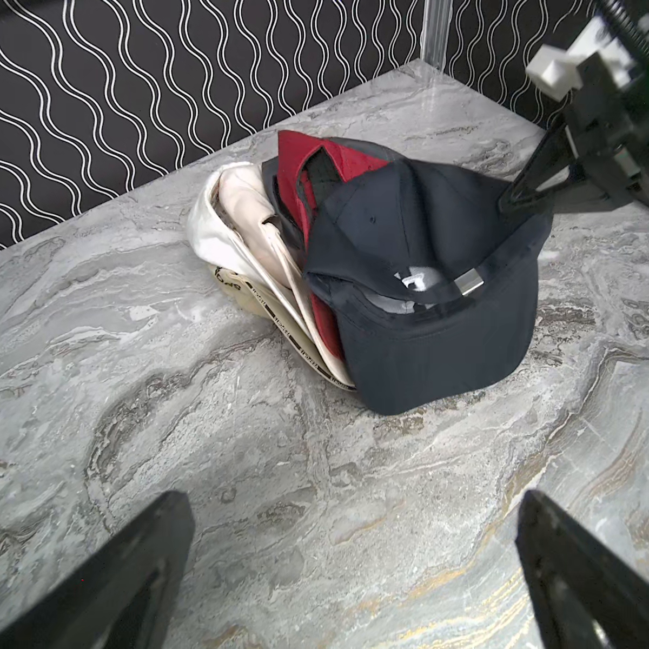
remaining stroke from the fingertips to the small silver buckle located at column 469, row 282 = 7.9 in.
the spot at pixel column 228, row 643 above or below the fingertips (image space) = Below.
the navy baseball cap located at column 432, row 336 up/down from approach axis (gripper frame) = Down 2.3 in.
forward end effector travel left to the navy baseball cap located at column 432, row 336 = 7.1 in.
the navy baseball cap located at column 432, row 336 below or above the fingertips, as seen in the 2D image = Above.
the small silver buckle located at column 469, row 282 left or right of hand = Right.
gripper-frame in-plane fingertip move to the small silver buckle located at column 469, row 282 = Right 3.6 in, then down 1.0 in.
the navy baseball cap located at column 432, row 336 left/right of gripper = Right.
